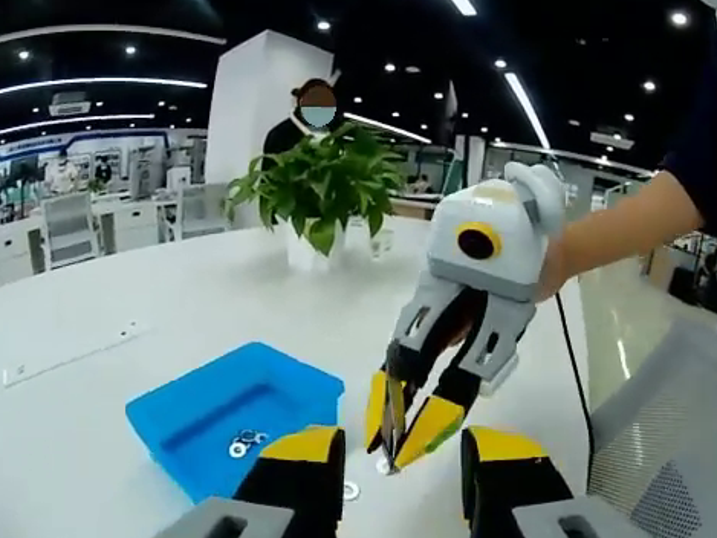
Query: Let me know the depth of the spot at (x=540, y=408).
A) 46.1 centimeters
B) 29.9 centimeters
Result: B)
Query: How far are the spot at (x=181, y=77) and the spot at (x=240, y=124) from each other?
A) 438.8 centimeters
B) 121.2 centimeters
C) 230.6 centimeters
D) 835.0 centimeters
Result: C)
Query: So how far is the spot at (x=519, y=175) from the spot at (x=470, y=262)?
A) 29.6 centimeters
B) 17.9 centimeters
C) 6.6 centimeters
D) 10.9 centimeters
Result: C)
